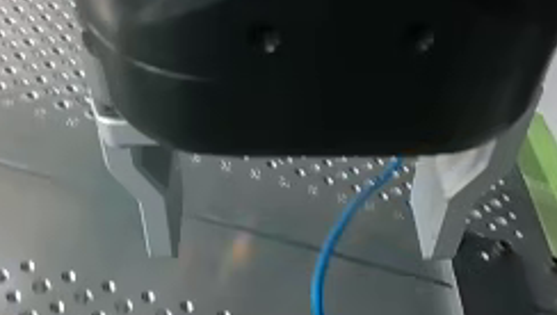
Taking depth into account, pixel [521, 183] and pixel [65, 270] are 366 millimetres apart.
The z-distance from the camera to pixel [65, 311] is 318 millimetres.
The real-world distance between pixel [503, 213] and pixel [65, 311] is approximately 326 millimetres.
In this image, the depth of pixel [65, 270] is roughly 337 millimetres.
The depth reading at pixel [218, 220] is 403 millimetres.
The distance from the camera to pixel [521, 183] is 550 millimetres.
